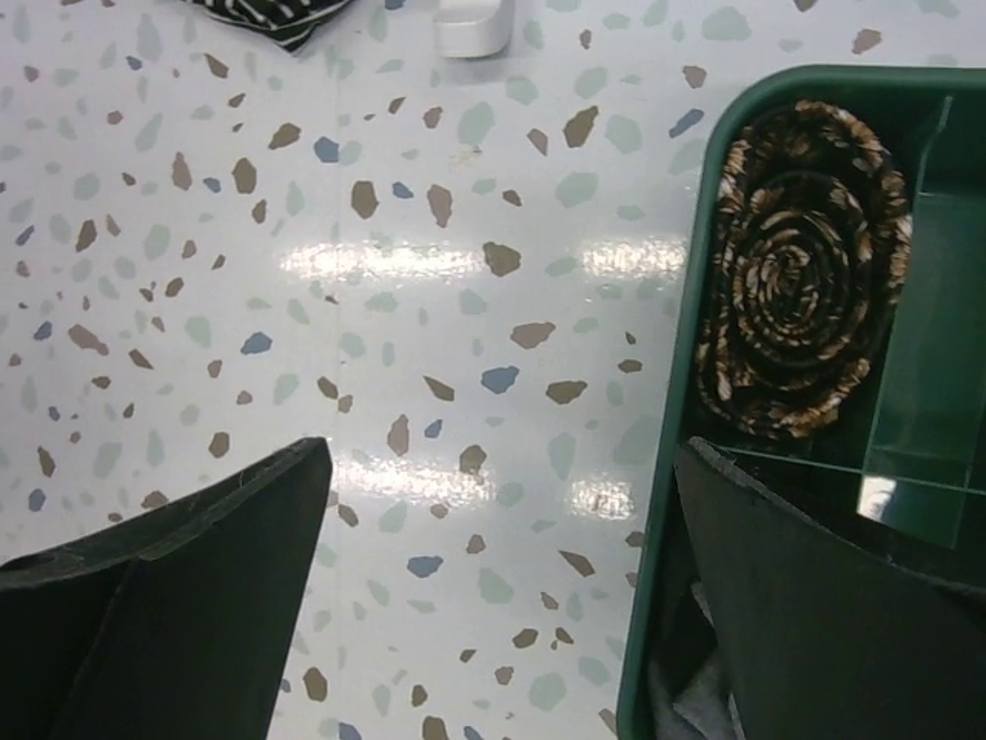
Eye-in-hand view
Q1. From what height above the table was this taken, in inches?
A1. 10.9 inches

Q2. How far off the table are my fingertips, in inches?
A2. 5.3 inches

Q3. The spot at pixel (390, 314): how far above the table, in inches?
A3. 0.0 inches

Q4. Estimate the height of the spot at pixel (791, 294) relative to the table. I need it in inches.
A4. 1.6 inches

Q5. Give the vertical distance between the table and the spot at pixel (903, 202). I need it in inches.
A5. 3.0 inches

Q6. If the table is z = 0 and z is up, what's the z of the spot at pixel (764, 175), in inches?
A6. 2.3 inches

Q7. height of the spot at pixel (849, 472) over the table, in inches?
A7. 2.6 inches

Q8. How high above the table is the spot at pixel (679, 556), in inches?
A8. 3.1 inches

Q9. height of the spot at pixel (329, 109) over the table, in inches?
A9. 0.0 inches

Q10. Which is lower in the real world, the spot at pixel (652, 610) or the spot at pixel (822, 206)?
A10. the spot at pixel (822, 206)

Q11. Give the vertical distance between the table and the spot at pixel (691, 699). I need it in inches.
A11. 2.6 inches

